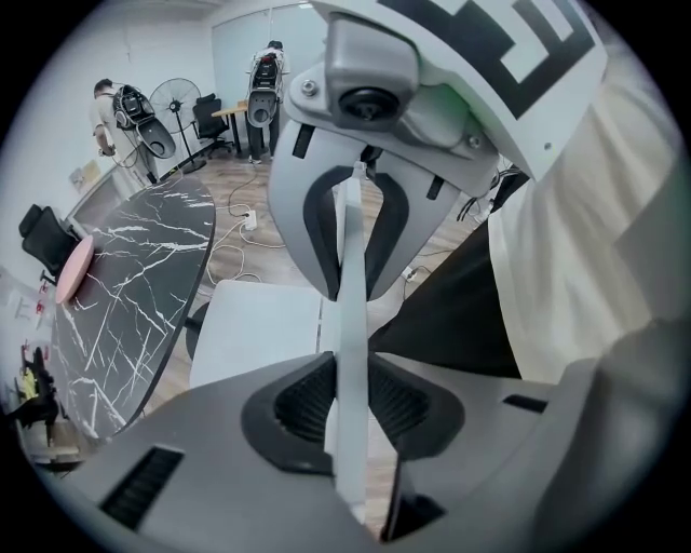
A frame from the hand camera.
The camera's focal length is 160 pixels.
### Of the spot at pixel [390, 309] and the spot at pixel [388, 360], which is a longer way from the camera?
the spot at pixel [390, 309]

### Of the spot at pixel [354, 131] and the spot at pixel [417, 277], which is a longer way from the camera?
the spot at pixel [417, 277]

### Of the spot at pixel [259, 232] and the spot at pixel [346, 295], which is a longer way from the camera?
the spot at pixel [259, 232]

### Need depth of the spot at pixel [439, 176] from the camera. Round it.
8 cm

